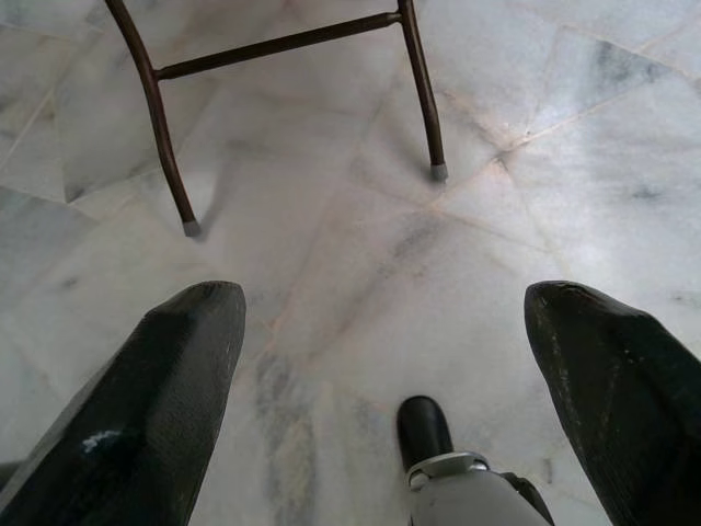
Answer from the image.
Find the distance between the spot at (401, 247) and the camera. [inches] 27
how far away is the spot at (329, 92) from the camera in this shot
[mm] 766
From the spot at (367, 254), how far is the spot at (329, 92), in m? 0.30
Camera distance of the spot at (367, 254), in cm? 69
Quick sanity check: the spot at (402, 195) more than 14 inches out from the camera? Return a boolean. true
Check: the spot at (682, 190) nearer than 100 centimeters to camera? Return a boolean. true
